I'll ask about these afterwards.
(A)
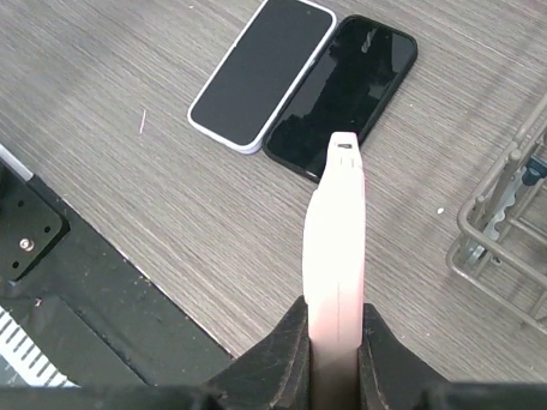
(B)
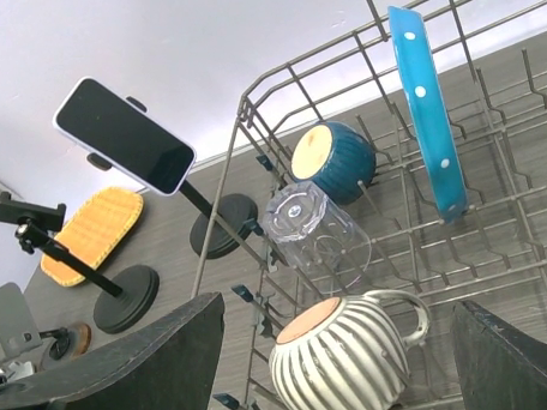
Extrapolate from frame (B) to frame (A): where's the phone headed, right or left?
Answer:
right
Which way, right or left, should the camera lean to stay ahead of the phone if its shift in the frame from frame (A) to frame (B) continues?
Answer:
left
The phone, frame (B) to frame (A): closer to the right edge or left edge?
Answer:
right edge
